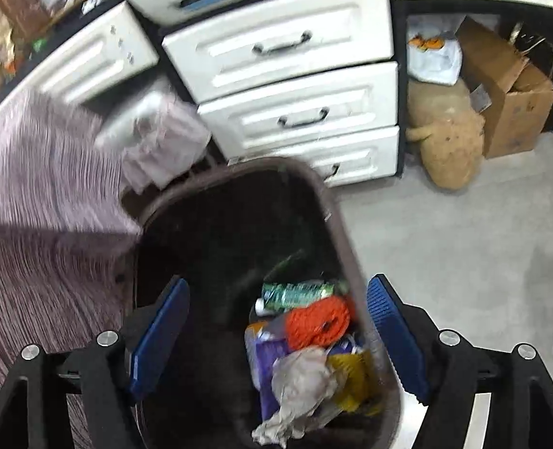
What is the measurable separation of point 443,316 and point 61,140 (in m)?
0.794

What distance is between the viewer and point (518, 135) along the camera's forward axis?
0.670 m

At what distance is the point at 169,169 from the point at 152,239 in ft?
1.459

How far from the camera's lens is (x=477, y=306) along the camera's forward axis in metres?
0.593

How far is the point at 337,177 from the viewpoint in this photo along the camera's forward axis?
2.566 feet

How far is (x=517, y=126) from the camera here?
0.636 metres

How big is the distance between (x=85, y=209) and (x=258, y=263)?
27.4cm

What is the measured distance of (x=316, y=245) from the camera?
0.392 m

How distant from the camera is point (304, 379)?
0.980 ft

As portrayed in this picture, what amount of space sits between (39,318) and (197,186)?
0.204m

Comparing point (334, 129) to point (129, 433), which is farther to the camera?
point (334, 129)

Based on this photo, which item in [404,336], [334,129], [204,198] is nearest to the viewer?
[404,336]

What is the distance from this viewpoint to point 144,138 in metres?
0.607

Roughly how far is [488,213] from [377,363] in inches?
30.39

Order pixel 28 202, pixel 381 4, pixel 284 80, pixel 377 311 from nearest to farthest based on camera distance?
pixel 377 311 < pixel 28 202 < pixel 381 4 < pixel 284 80

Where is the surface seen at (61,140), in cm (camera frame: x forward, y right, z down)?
(20.9, -19.9, -7.4)

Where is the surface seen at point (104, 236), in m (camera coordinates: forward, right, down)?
(0.214, -0.143, 0.012)

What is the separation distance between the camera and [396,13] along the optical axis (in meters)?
0.412

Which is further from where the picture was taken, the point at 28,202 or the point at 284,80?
the point at 284,80

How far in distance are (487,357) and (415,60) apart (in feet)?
2.644

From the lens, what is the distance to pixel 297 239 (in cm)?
38.9

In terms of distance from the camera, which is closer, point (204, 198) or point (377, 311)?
point (377, 311)

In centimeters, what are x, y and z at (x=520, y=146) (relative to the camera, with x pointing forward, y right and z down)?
(71.2, 82.9, -24.7)
